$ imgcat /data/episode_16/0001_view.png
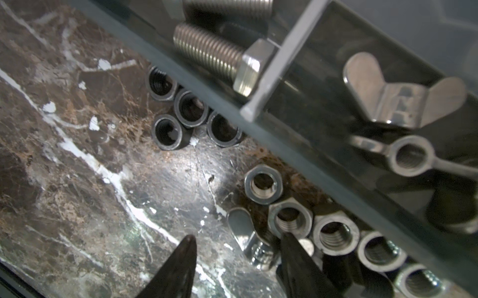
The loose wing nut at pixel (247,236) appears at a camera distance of 4 inches.
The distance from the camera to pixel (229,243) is 5 inches.
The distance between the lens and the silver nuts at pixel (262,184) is 4 inches.
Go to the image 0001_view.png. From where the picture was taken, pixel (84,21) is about 4 inches away.
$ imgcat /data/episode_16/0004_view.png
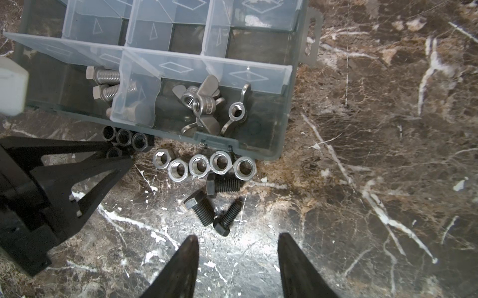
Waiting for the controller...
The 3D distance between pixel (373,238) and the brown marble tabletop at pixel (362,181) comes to 2 inches.
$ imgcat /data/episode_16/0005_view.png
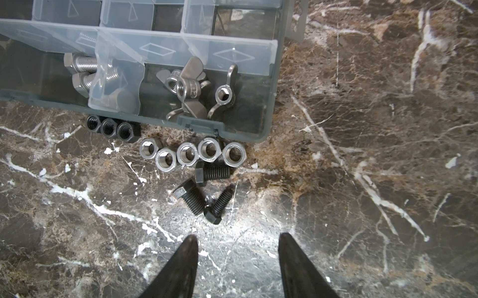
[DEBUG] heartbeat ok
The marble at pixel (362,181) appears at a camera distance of 6 inches.
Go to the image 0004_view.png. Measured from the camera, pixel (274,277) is 7 inches away.
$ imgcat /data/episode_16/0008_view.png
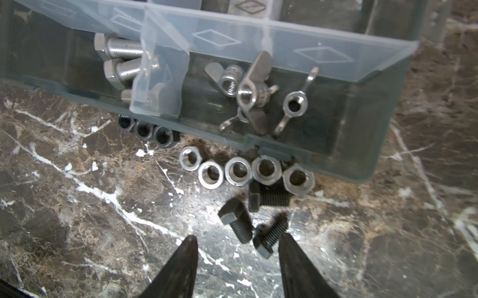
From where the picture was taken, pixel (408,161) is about 5 inches away.
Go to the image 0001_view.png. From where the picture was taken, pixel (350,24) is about 3 inches away.
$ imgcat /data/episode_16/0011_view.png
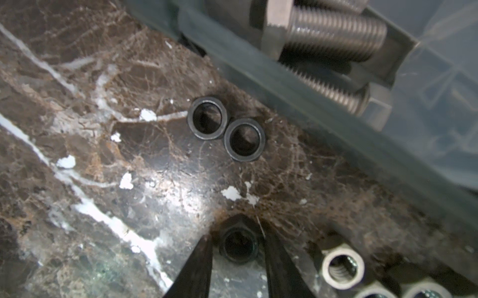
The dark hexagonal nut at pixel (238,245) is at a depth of 4 inches.
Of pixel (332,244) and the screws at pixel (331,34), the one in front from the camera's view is the screws at pixel (331,34).
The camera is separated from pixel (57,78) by 4 inches.
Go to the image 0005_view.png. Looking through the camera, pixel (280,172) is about 7 inches away.
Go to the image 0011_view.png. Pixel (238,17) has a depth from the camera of 3 inches.
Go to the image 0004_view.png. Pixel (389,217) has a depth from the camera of 6 inches.
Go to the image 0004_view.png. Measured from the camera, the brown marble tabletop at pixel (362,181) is 6 inches away.
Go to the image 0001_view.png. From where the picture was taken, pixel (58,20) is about 4 inches away.
